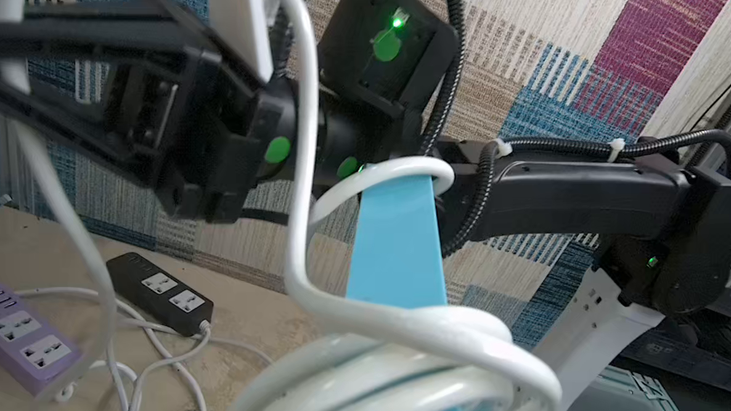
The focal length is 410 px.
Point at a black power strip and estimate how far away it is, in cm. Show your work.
Pixel: (156, 292)
Edge pixels: (108, 261), (201, 322)
Apparent size = √((201 - 108)² + (322 - 261)²) = 111 px
Physical size ≈ 16.0 cm
Distance = focal length × physical size / apparent size = 410 × 16.0 / 111 = 59.1 cm
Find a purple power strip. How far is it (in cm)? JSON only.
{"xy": [13, 334], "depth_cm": 45.5}
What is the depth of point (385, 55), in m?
0.24
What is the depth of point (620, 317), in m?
0.39
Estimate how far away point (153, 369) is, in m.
0.52
